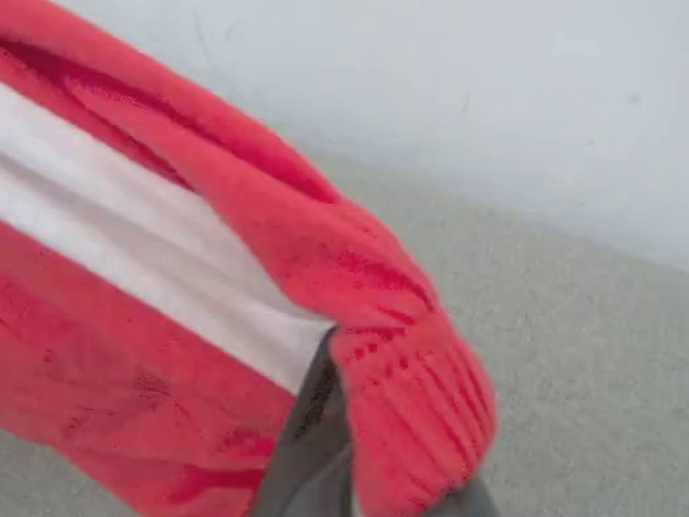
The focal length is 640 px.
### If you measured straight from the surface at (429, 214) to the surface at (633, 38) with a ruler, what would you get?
about 18.3 cm

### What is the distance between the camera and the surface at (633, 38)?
about 43.0 cm

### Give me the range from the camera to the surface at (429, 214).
about 45.5 cm

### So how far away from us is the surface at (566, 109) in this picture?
about 48.9 cm

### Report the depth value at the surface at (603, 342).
about 38.2 cm

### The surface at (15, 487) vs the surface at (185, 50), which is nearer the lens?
the surface at (15, 487)

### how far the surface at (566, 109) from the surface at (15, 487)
about 43.3 cm

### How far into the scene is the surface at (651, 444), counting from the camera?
about 33.3 cm

